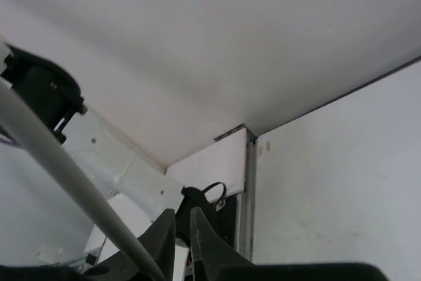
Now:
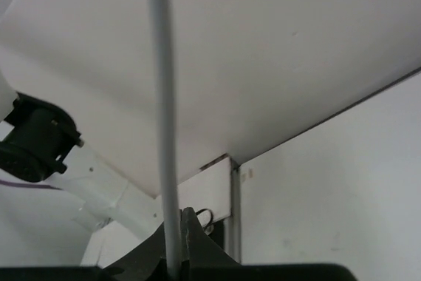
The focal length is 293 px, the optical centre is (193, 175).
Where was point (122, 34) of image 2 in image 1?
out of view
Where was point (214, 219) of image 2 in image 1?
[227, 194]
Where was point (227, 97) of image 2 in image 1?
[246, 61]
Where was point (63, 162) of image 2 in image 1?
[62, 132]
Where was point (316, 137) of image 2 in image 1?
[343, 108]
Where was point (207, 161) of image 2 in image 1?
[222, 132]
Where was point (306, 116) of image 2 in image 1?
[333, 84]
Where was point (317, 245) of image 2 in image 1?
[337, 228]
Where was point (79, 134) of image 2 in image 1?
[82, 99]
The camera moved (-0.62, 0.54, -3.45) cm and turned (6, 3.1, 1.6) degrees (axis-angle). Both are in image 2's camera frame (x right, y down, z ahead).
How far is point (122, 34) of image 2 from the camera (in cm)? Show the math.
Same point in image 1: out of view, so can't triangulate
Depth by eye ≈ 55.7 cm
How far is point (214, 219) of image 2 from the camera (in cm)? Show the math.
Same point in image 1: (227, 194)
Lens distortion: small
Without the rotation = (227, 194) rotated by (-6, -3.1, -1.6) degrees = (212, 224)
Parallax in y = 224 - 219 = 5 px, too small to triangulate
Depth by eye ≈ 63.3 cm
